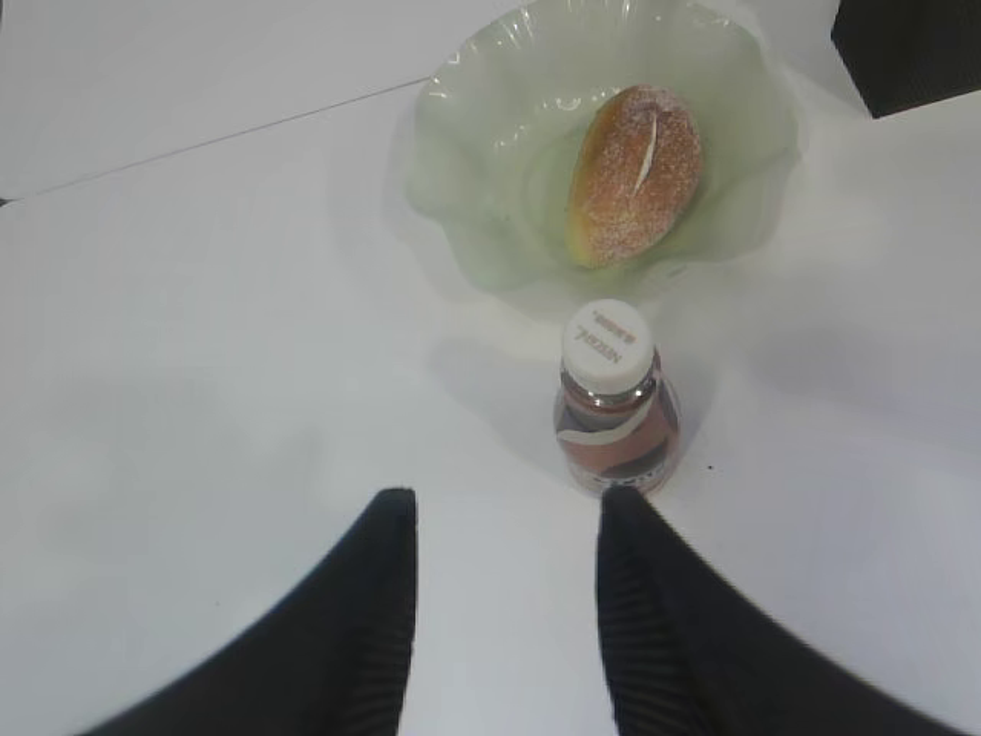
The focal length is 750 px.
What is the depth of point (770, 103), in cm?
41.8
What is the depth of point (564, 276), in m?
0.453
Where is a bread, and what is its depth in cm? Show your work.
Pixel: (638, 169)
Edges: (615, 262), (658, 90)
Span in pixels = sqrt((658 - 615)^2 + (262 - 90)^2) = 177 px
Actual span ≈ 10.0 cm
Depth = focal length * actual span / span in pixels = 750 * 10.0 / 177 = 42.4 cm
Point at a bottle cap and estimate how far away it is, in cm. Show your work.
Pixel: (607, 344)
Edges: (575, 315), (641, 381)
Span in pixels = sqrt((641 - 575)^2 + (381 - 315)^2) = 93 px
Actual span ≈ 3.2 cm
Depth = focal length * actual span / span in pixels = 750 * 3.2 / 93 = 25.8 cm
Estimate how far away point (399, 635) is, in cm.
10.3
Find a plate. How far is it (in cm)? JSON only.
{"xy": [506, 111], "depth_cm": 48.6}
